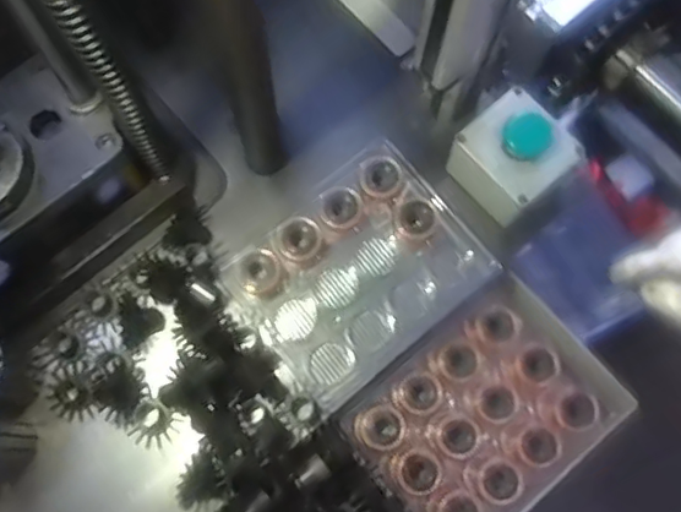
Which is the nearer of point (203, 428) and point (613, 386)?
point (203, 428)

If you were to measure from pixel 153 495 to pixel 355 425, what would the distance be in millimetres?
175

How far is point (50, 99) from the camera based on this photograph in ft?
1.699

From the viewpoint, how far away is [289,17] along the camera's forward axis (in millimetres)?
664

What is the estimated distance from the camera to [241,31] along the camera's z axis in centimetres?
42.9

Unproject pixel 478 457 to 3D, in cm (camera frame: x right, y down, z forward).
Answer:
(12.3, 17.9, 61.3)

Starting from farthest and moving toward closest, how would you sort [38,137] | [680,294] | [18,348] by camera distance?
[18,348] → [38,137] → [680,294]

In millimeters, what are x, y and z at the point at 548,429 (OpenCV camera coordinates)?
(178, 149, 594)

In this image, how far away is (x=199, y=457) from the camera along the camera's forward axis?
54.9 centimetres

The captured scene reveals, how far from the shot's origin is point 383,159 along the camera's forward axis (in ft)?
1.955

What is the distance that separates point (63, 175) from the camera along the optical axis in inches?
19.61

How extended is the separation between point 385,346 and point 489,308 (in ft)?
0.327

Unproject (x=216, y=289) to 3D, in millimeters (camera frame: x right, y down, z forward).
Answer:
(-103, 28, 573)

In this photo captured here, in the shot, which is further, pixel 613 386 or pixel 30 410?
pixel 613 386

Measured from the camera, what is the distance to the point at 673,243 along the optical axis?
0.462 metres

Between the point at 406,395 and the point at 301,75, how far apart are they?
0.324 metres

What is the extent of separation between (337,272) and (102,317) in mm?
203

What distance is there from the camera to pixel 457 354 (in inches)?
24.05

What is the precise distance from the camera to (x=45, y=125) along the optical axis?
51.1 centimetres

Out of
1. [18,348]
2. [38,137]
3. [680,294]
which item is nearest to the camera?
[680,294]

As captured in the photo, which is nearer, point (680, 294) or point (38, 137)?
point (680, 294)

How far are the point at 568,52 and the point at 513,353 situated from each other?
276mm

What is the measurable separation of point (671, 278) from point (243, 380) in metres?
0.323
